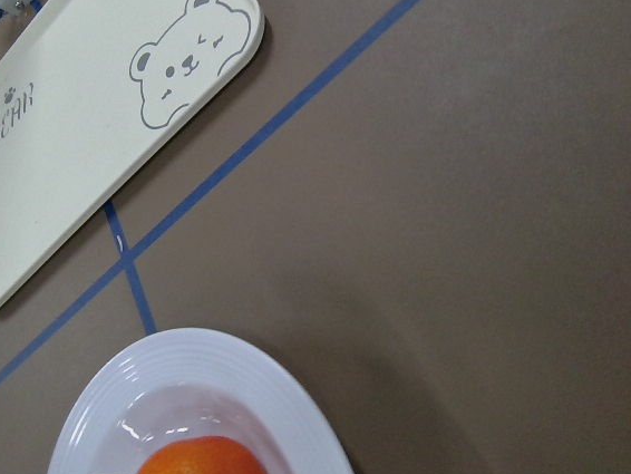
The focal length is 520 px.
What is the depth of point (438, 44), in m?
0.286
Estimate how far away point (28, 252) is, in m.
0.454
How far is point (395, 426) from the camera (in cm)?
24.9
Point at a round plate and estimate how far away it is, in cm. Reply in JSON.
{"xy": [183, 383], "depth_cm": 28.6}
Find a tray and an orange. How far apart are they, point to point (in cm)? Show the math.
Tray: at (132, 46), depth ≈ 44.4 cm
Orange: at (209, 466), depth ≈ 24.8 cm
Difference in the image plane ≈ 28.7 cm
Depth difference = 44.4 - 24.8 = 19.6 cm
Straight-line distance = √(difference in the image plane² + depth difference²) = √(28.7² + 19.6²) = 34.8 cm
